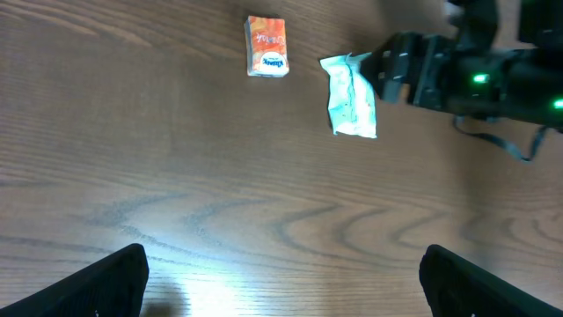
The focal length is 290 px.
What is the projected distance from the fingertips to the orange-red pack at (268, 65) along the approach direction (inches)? 12
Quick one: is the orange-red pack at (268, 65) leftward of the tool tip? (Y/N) Y
